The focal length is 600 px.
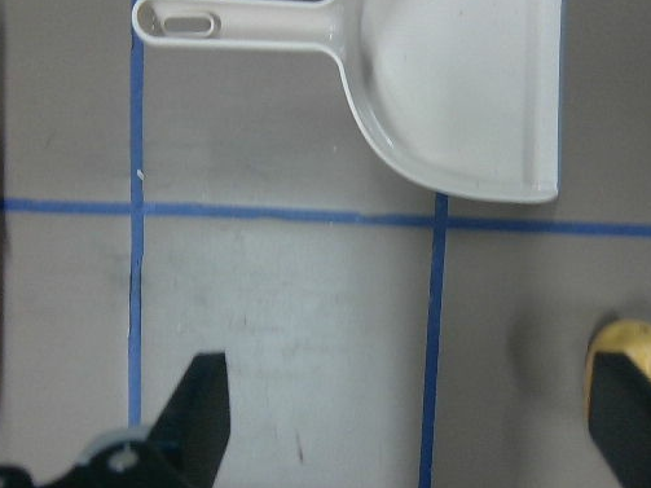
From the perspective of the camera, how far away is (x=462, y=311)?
18.55 inches

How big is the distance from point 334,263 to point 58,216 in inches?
8.69

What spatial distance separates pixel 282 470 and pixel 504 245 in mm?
253

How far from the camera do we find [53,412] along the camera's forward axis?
19.69 inches

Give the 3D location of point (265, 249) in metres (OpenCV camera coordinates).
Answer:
(-0.048, 0.004, 0.485)

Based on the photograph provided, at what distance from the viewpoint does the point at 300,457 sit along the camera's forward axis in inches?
19.22

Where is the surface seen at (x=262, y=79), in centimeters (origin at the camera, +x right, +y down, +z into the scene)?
(-5.0, -12.9, 47.2)

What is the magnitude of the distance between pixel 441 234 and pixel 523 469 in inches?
7.80

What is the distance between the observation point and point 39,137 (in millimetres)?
476

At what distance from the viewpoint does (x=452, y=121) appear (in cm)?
44.4

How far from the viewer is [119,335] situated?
49.5 cm

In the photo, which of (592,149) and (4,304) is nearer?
(592,149)

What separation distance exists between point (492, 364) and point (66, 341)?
0.343 meters

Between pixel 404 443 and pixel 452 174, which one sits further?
pixel 404 443

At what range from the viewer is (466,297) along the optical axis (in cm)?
47.0

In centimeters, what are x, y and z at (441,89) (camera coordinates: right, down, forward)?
(8.8, -11.6, 44.4)

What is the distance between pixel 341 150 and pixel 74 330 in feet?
0.852

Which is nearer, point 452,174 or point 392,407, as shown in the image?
point 452,174

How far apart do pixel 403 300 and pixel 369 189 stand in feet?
0.305

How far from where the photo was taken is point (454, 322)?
1.548 ft

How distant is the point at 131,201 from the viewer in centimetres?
48.0
